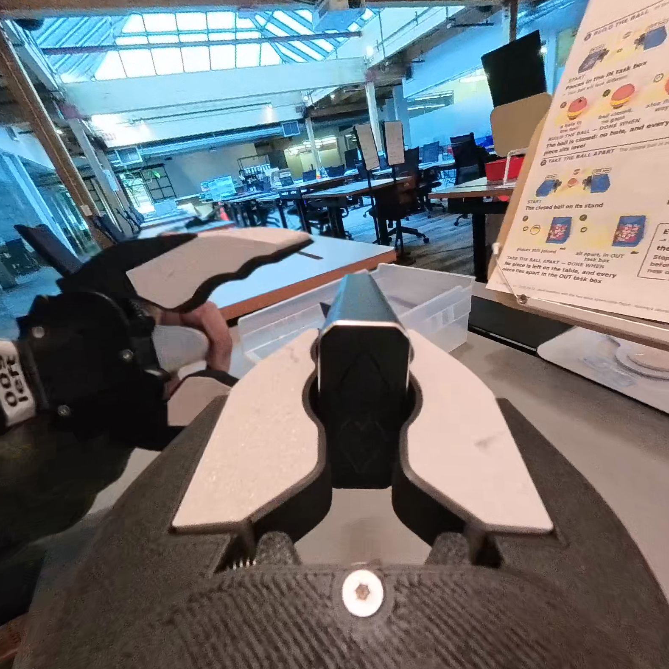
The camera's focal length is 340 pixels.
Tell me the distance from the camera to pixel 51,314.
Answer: 17.9 cm
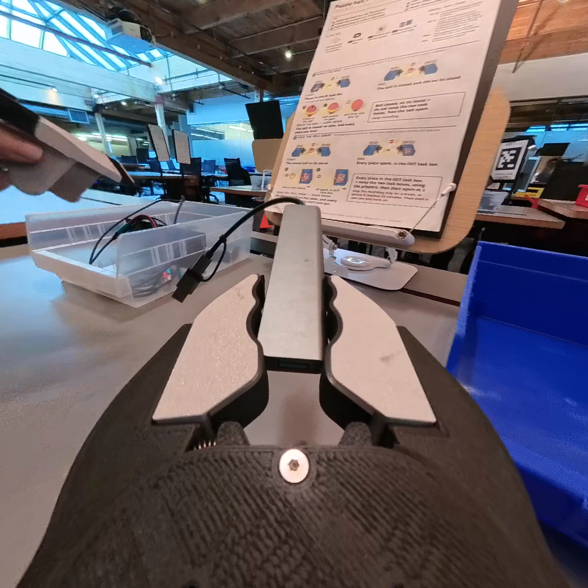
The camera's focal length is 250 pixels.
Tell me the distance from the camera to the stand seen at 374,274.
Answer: 48.0 cm
